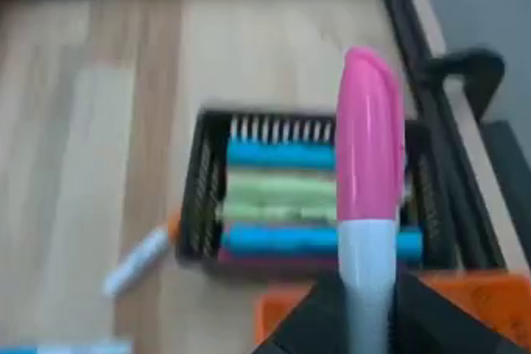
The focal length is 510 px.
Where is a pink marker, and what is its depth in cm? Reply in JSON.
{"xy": [371, 109], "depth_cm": 11.2}
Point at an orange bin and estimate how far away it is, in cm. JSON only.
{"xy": [495, 297], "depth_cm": 28.4}
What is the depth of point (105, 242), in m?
0.321
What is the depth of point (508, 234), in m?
0.344
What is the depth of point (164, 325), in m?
0.299
